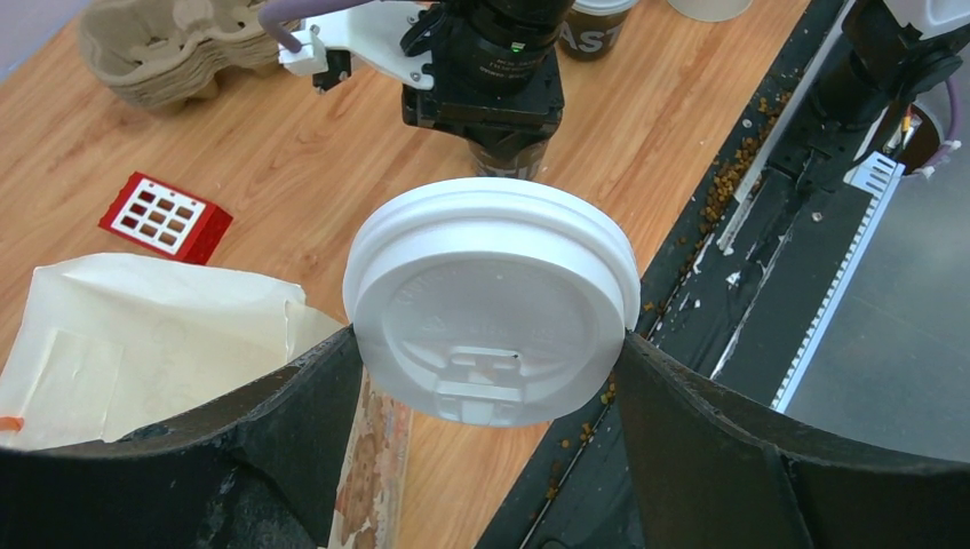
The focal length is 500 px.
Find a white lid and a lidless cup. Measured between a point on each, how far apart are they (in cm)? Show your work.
White lid: at (493, 275), depth: about 12.1 cm
Lidless cup: at (519, 166), depth: about 40.7 cm
Offset in the image plane: about 9.4 cm
Depth offset = 40.7 - 12.1 = 28.6 cm
Total distance = sqrt(offset in the image plane^2 + depth offset^2) = sqrt(9.4^2 + 28.6^2) = 30.1 cm
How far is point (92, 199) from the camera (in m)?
0.506
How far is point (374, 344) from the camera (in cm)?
14.0
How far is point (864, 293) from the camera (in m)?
0.456
